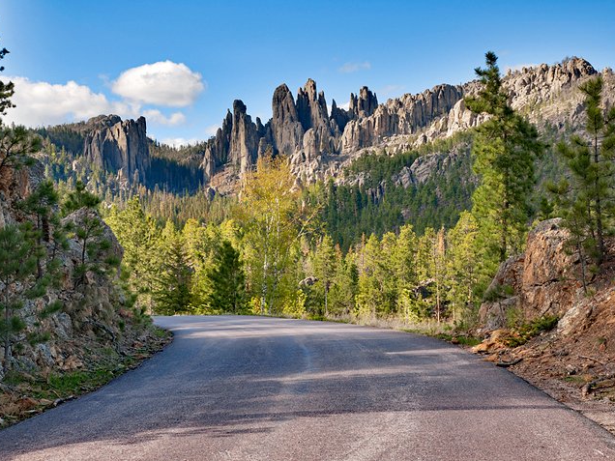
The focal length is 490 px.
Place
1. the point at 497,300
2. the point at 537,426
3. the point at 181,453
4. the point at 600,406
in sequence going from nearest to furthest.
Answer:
the point at 181,453 < the point at 537,426 < the point at 600,406 < the point at 497,300

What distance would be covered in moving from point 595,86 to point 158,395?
11.9 metres

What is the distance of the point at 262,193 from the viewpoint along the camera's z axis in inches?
1107

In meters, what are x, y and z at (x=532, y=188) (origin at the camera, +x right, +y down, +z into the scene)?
(10.95, -2.03, 23.98)

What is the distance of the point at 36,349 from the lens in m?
8.71

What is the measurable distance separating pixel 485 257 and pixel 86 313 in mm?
18294

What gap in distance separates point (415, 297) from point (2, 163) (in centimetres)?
5772

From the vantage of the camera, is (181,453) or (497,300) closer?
(181,453)

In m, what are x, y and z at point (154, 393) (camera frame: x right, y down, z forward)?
(-2.31, 2.46, 7.25)

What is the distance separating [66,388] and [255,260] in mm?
22947

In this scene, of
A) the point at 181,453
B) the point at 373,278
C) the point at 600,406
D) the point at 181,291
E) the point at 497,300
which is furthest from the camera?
the point at 373,278

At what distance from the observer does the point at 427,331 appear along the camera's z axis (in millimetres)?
14922

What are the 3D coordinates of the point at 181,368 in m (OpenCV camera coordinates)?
(-2.47, 2.71, 9.45)

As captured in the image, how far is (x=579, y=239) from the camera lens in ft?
38.1

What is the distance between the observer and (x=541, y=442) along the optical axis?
15.7ft

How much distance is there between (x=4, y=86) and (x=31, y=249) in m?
13.2

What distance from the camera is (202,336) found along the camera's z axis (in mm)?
14951

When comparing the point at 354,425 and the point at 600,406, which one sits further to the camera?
the point at 600,406

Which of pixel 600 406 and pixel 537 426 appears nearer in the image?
pixel 537 426

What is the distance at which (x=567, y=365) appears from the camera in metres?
8.44

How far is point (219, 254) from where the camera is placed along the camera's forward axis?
38484 mm

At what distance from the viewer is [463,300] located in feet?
159

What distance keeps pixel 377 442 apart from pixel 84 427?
132 inches
